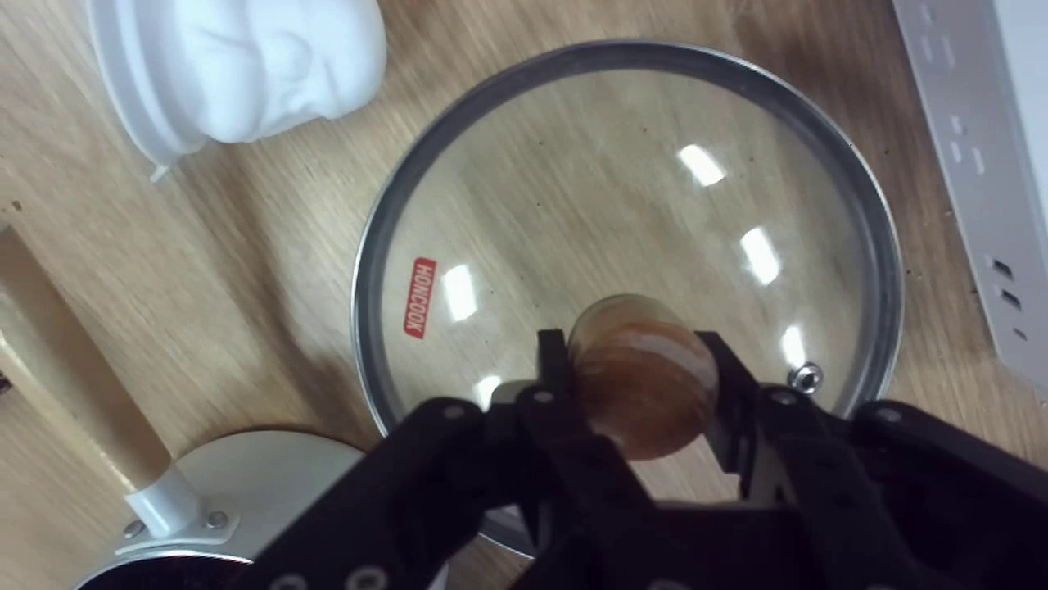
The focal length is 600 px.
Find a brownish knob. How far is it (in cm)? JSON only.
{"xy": [642, 361], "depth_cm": 13.7}
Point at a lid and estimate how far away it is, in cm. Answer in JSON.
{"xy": [631, 170], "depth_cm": 22.7}
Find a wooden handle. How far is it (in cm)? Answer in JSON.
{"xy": [56, 367], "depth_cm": 20.0}
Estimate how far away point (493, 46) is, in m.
0.231
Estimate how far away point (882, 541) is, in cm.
7.7
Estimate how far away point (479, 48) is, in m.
0.232
